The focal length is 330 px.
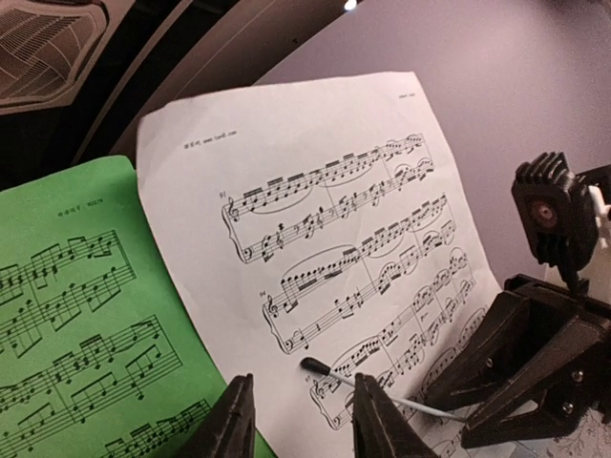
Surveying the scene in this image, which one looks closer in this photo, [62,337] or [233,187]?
[62,337]

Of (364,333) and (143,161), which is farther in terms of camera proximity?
(364,333)

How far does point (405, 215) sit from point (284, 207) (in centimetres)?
8.4

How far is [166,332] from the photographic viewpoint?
0.120 metres

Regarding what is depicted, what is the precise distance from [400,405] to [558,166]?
146 mm

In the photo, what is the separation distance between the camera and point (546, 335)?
0.145 metres

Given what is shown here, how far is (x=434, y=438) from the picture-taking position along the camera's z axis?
0.152m

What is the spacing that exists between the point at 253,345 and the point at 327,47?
60.2cm

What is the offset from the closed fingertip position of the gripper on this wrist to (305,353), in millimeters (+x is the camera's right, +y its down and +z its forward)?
(1, 8, 50)

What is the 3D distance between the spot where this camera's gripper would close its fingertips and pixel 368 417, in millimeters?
25

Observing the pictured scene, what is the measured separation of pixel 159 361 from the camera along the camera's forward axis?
114mm

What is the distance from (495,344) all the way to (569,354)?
44 mm

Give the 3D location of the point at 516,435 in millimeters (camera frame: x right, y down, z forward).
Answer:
(101, 99, 108)

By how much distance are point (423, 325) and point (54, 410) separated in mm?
193

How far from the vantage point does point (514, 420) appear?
108mm

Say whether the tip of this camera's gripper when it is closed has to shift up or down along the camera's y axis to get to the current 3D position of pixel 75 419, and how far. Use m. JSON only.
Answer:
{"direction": "down", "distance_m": 0.022}

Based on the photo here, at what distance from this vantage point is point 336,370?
147 millimetres

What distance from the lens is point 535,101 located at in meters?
0.456

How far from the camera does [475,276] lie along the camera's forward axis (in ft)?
0.711

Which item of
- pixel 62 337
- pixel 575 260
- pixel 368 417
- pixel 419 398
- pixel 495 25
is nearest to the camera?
pixel 368 417

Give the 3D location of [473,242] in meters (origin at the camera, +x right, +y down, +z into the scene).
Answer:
(0.129, 0.014, 0.224)

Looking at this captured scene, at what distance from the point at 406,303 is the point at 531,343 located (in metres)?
0.088

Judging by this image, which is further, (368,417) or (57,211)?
(57,211)

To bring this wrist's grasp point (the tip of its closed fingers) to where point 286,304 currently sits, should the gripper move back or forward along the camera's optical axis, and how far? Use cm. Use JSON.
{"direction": "forward", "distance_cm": 5.4}

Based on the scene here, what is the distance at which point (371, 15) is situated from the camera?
52.5 cm

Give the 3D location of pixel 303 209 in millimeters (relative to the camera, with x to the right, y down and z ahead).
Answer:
(0, -8, 163)

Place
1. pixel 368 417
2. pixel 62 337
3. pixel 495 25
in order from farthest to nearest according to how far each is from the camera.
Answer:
pixel 495 25
pixel 62 337
pixel 368 417
